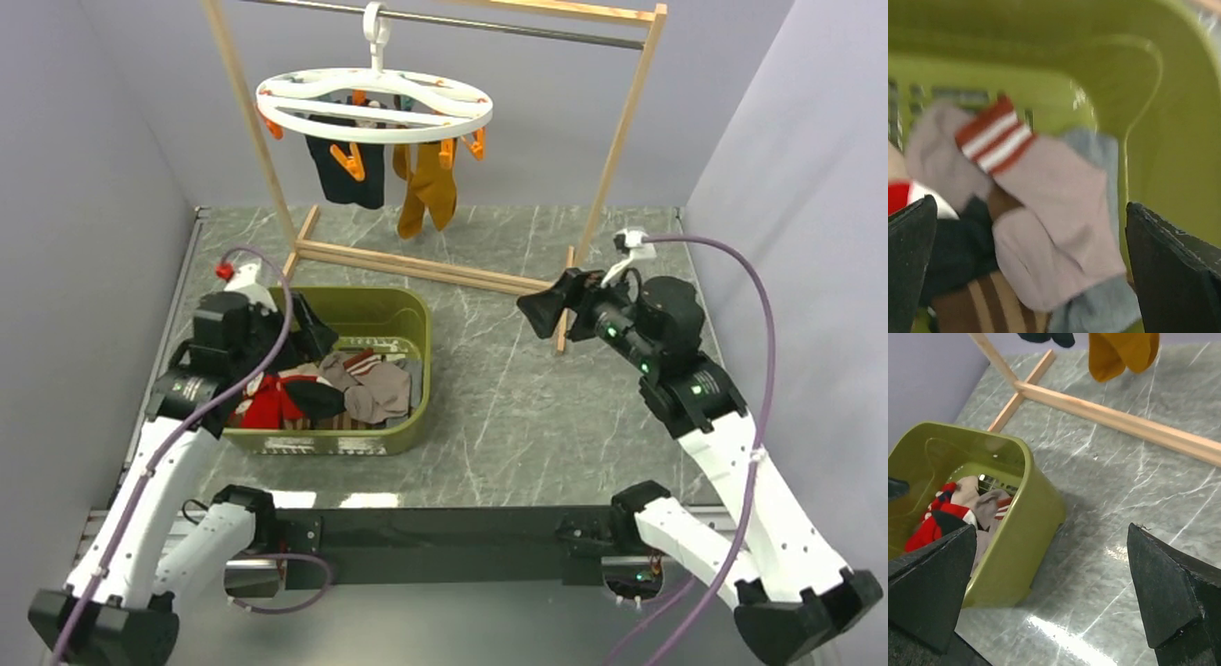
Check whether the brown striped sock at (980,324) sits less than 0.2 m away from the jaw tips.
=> yes
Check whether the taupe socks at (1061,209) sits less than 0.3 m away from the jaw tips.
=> yes
